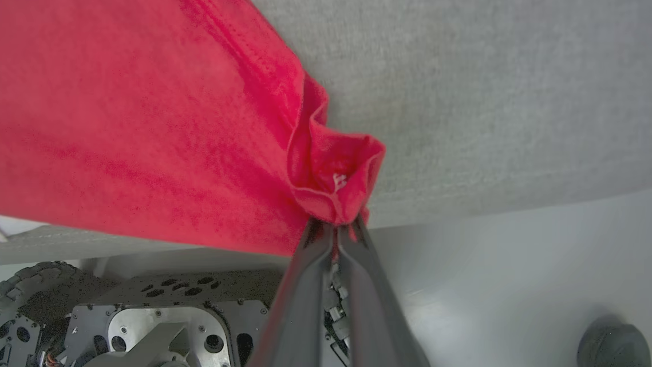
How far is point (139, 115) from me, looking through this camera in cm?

About 13.3 cm.

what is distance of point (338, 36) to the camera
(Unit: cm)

About 11.9 cm.

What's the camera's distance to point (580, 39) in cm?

About 11.2 cm.

